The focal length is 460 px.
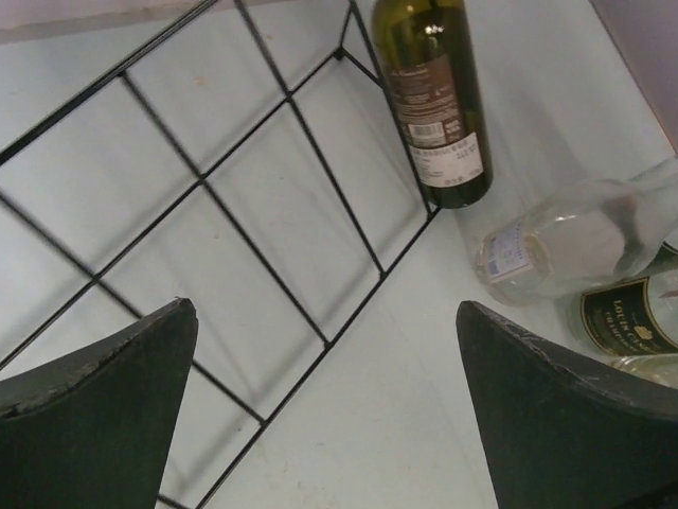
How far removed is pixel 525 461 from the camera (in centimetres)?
9.8

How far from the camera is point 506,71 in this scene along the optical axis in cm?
56.8

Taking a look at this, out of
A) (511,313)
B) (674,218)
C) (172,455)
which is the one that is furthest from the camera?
(511,313)

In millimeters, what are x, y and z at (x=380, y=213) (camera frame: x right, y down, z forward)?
(43, -43, 478)

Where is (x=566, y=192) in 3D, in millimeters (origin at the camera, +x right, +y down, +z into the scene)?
(184, -50, 372)

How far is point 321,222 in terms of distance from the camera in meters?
0.46

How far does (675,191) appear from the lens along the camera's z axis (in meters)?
0.30

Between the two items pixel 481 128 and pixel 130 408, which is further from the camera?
pixel 481 128

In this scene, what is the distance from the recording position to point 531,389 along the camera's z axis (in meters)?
0.10

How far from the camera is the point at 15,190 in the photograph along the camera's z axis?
404mm

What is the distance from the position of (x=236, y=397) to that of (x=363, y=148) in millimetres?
283

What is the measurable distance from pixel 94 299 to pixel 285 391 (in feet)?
0.61

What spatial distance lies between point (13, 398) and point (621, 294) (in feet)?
1.55

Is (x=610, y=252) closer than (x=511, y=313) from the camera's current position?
Yes

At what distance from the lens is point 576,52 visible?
60.3 centimetres

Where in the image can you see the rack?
(195, 181)

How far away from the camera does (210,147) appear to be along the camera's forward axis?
45.6 cm

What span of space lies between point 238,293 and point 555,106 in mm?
450
